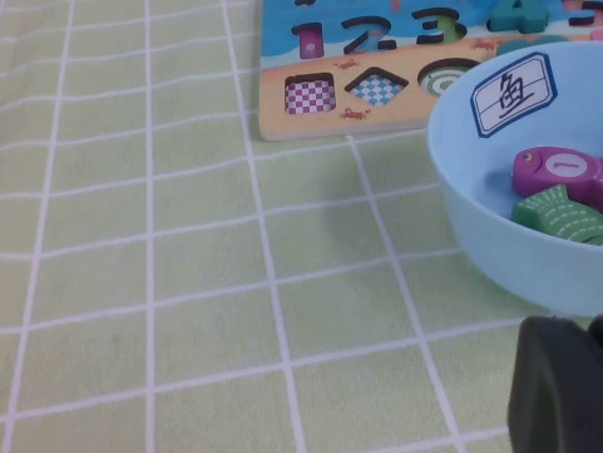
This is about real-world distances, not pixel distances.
How much is the distance from the spot at pixel (553,221) to the spot at pixel (266,374)?
=> 11.4 centimeters
how far away is the spot at pixel (171,323) from the camera in this shot
=> 27.6 centimeters
Locate a blue bowl and estimate the distance from the camera (cm).
=> (492,240), 24.9 centimeters
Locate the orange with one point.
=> I'd need a view that shows the orange, and this one doesn't.
